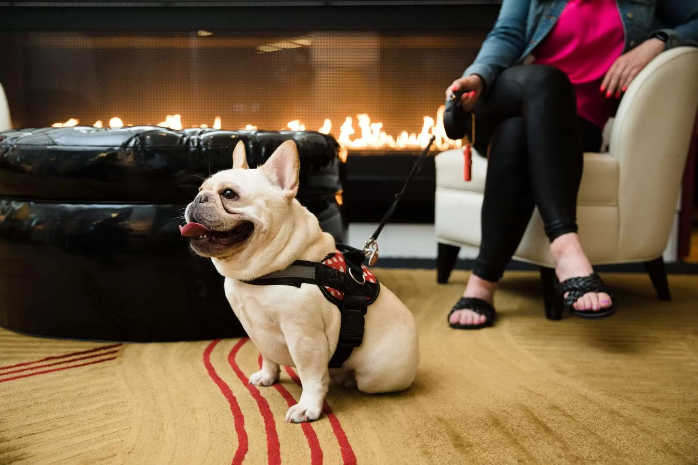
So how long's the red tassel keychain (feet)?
0.5 ft.
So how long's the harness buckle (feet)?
0.3 ft.
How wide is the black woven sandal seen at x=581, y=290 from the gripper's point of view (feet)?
0.3 ft.
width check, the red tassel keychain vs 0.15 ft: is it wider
No.
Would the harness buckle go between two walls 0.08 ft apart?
No.
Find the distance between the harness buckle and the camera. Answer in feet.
4.7 ft.
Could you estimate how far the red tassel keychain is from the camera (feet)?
6.5 ft.
